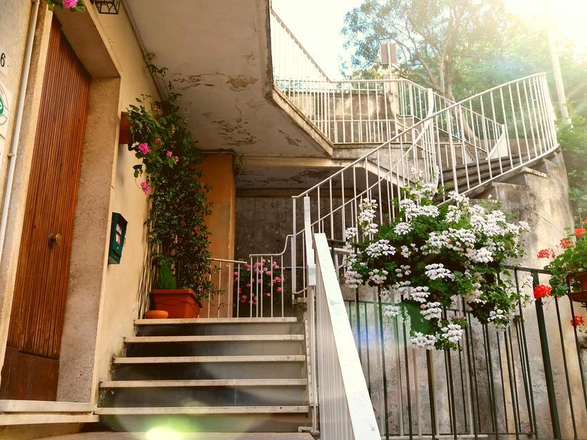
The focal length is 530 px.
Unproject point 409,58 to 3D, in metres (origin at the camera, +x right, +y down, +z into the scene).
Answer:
(3.68, -5.10, 16.73)

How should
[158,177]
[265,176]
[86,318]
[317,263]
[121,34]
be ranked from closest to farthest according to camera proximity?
[317,263], [86,318], [121,34], [158,177], [265,176]

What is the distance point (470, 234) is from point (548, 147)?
367 centimetres

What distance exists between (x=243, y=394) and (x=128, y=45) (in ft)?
9.52

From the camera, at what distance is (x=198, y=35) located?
468cm

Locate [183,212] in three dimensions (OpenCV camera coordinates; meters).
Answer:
(-1.17, -0.08, 5.65)

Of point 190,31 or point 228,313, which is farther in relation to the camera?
point 228,313

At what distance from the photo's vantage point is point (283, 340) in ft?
12.7

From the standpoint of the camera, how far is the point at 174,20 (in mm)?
4456

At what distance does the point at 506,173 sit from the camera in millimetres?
6007

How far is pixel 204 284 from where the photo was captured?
582cm

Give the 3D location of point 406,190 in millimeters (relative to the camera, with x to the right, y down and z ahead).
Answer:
(972, -254, 4570)

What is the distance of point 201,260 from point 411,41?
13.3 metres

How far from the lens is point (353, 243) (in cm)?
447

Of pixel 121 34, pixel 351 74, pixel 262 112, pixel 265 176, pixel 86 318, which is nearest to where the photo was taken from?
pixel 86 318

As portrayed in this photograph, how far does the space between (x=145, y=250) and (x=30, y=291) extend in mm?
2036

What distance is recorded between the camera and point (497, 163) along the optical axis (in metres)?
6.58

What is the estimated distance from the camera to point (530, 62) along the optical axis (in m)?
16.7

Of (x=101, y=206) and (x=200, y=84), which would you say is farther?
(x=200, y=84)

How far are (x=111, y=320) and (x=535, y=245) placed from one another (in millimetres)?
4408

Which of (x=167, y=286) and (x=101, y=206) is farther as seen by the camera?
(x=167, y=286)

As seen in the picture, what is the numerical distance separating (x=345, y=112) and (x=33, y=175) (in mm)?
5982

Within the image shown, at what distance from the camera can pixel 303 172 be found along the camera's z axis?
7605 millimetres
